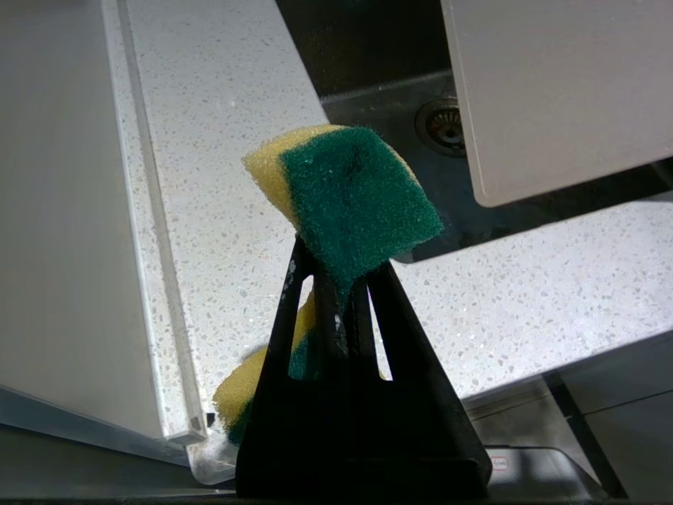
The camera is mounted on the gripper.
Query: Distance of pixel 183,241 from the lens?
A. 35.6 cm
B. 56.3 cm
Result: A
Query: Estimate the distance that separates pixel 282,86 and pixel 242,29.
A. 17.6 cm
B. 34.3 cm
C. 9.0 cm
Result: C
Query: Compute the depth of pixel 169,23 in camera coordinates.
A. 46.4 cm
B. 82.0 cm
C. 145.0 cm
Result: A
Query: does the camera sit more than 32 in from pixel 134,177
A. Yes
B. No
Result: B
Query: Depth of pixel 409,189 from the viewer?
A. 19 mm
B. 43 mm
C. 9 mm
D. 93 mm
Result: D
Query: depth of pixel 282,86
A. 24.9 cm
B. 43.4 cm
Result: B
